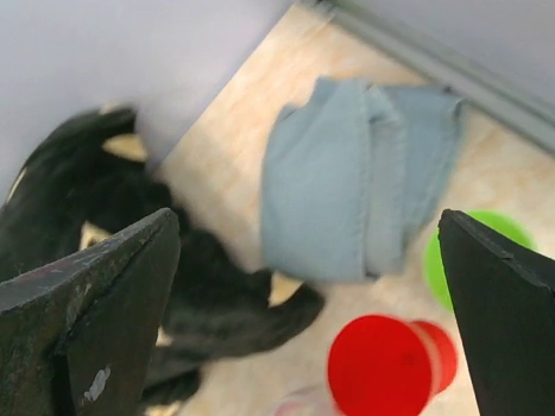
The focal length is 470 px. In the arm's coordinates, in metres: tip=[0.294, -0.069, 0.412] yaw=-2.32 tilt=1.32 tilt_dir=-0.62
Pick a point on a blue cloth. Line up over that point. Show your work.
Blue cloth: at (359, 164)
Spot straight below the gripper: (481, 320)
Gap right in the image: about -0.112 m
Gap up in the image: about 0.175 m
Image right, in the arm's axes = (cos(yaw), sin(yaw)) = (cos(-2.32), sin(-2.32)) = (-0.681, -0.732)
Image up, in the arm's axes = (-sin(yaw), cos(yaw)) = (0.732, -0.681)
Move = gap right * image right + gap up * image up = -0.112 * (-0.681, -0.732) + 0.175 * (0.732, -0.681) = (0.204, -0.037) m
Target = tip + move = (0.294, -0.069) + (0.204, -0.037) = (0.498, -0.106) m
Distance to move = sqrt(0.204^2 + (-0.037)^2) = 0.207 m
Lined up before the move (within 0.02 m)? 0.207 >= 0.02, so no
